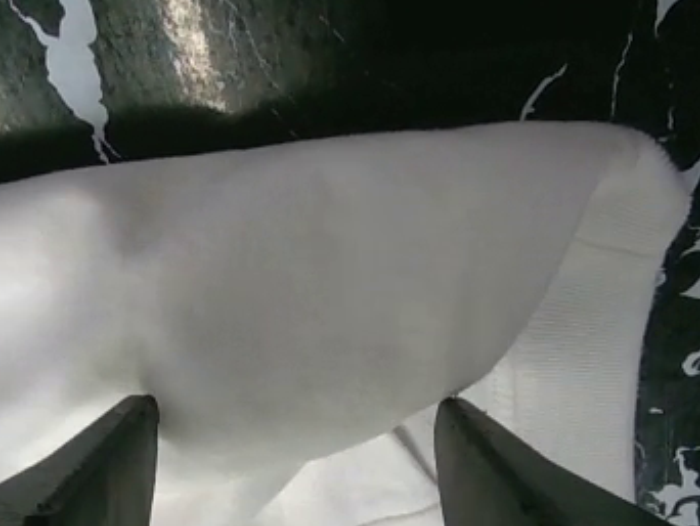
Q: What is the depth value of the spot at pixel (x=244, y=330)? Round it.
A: That's 14 centimeters.
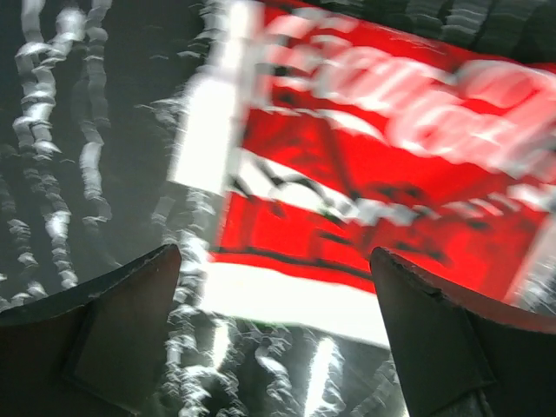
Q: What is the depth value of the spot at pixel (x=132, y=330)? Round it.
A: That's 10 centimeters.
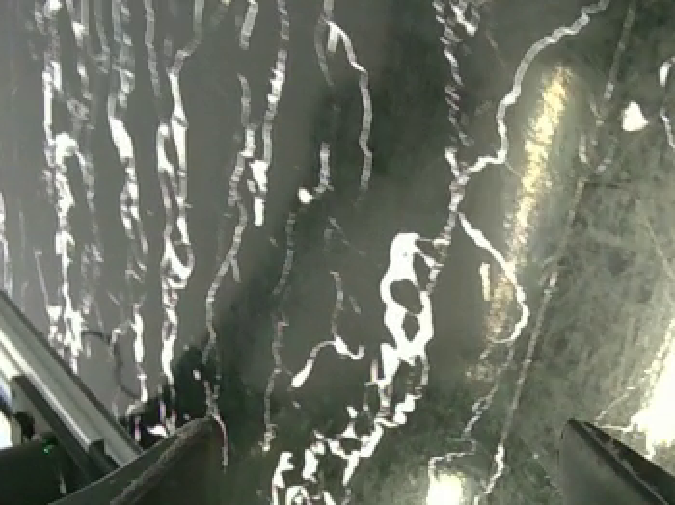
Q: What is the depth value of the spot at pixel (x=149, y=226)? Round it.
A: That's 40 centimeters.
